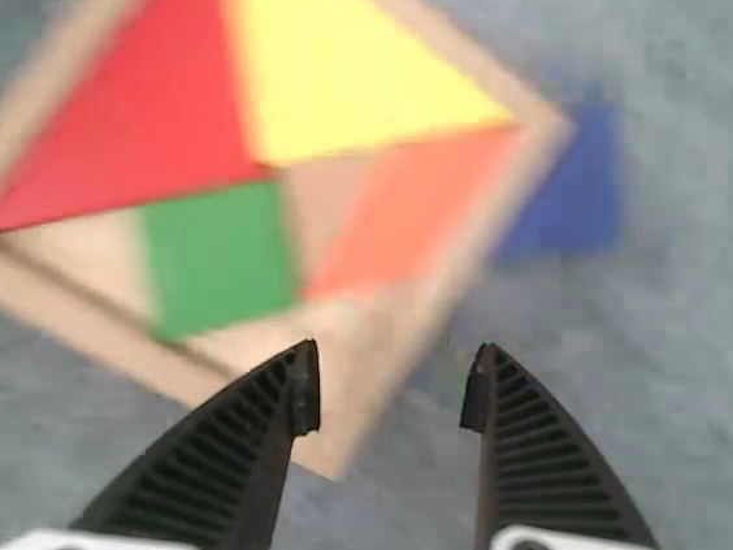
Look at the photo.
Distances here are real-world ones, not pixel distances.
Straight-line distance, pixel 69,411 to pixel 16,420: 1.3 centimetres.
Straight-line distance, pixel 183,9 to pixel 68,330: 8.4 centimetres.
Straight-line distance, pixel 536,392 to pixel 595,355: 8.6 centimetres.
Of pixel 183,9 and pixel 536,392, the one with the larger depth is pixel 183,9.
